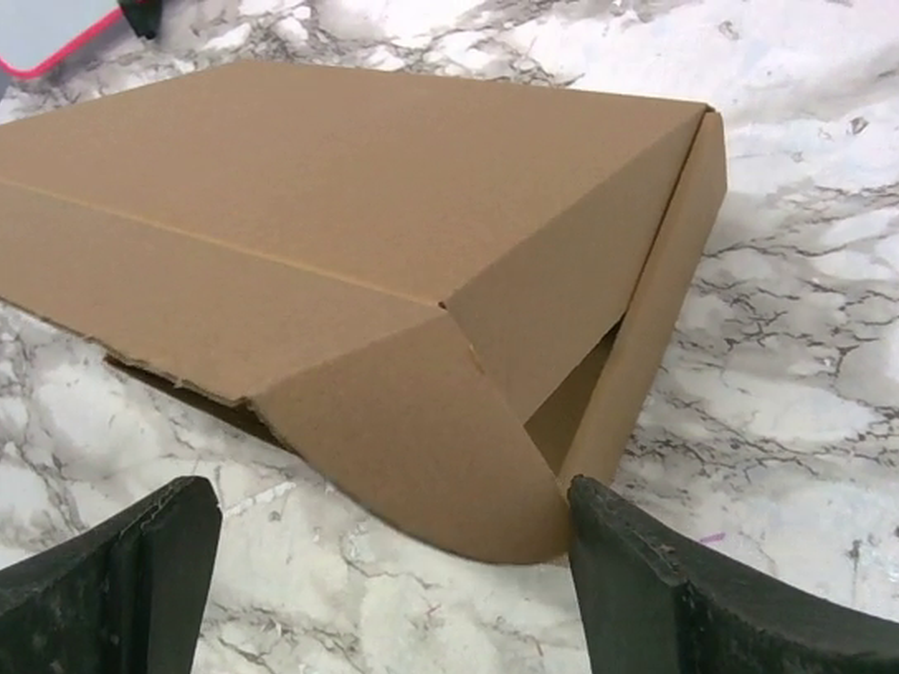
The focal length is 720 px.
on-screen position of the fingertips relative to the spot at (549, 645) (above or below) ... above
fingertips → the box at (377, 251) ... 0.06m
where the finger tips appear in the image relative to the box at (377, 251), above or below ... below
